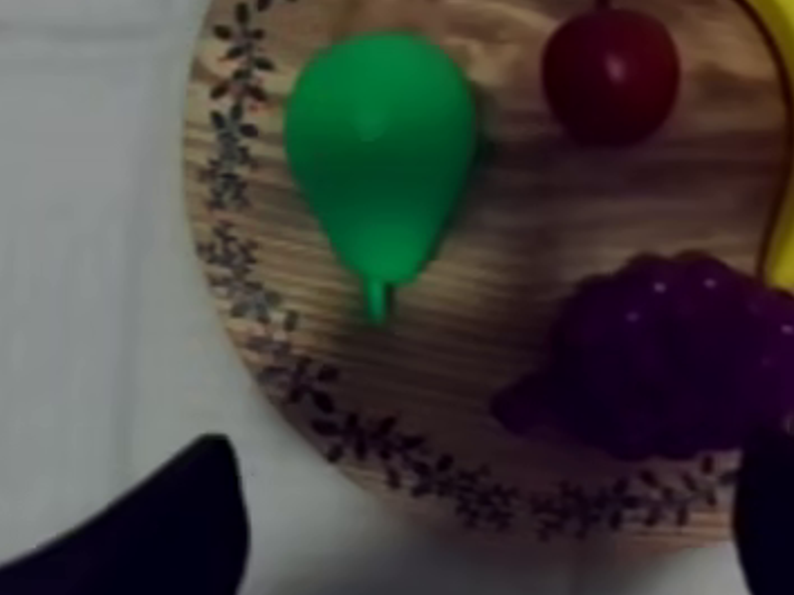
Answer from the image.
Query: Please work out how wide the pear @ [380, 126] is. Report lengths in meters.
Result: 0.06m.
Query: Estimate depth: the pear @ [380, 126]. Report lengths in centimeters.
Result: 26cm.
